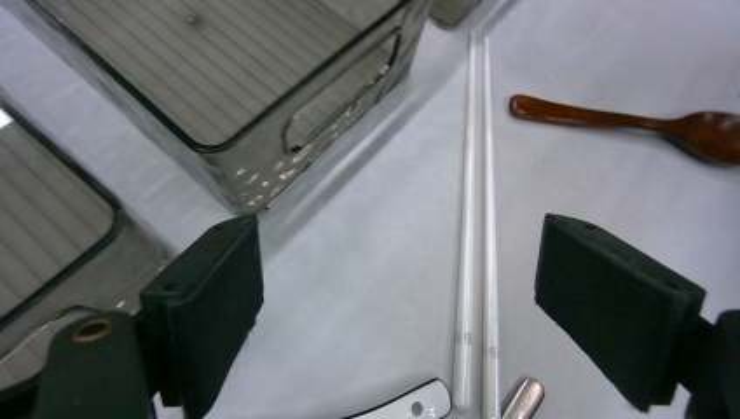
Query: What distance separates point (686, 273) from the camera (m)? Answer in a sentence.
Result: Measured from the camera, point (686, 273) is 0.227m away.
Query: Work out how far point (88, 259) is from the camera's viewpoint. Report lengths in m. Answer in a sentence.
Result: The camera sees point (88, 259) at a depth of 0.119m.
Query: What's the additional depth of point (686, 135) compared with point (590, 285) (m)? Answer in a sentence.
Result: The depth gap between point (590, 285) and the farther point (686, 135) is 0.170m.
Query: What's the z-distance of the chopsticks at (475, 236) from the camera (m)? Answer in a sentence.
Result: The distance between the lens and the chopsticks at (475, 236) is 0.219m.
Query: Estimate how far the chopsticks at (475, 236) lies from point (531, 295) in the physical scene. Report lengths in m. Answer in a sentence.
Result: Taking depth into account, point (531, 295) and the chopsticks at (475, 236) are 0.044m apart.
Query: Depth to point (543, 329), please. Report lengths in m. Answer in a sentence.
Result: Point (543, 329) has a depth from the camera of 0.204m.
